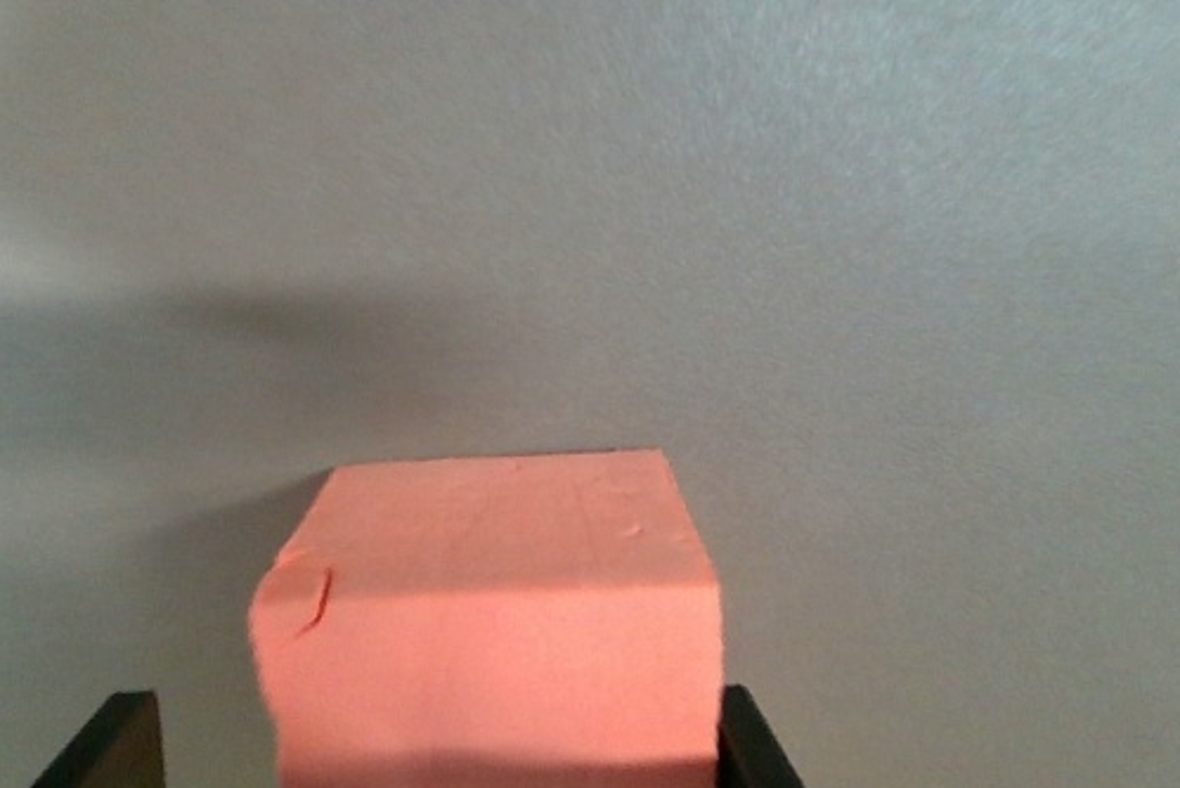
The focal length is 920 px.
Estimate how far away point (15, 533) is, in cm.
18.4
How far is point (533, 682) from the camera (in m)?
0.121
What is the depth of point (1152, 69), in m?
0.159
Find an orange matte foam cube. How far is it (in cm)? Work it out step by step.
Position in the image: (485, 635)
Edge pixels: (263, 690), (720, 690)
Span in pixels = 720 − 263 = 457 px
Actual span ≈ 6.0 cm
Distance from the camera = focal length × actual span / span in pixels = 920 × 6.0 / 457 = 12.1 cm
